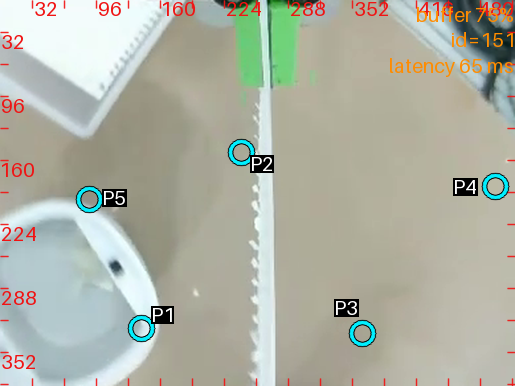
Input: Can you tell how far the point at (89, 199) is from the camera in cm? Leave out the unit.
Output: 43
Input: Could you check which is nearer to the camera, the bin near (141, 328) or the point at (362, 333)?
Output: bin near (141, 328)
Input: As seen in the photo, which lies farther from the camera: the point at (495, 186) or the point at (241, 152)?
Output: point at (495, 186)
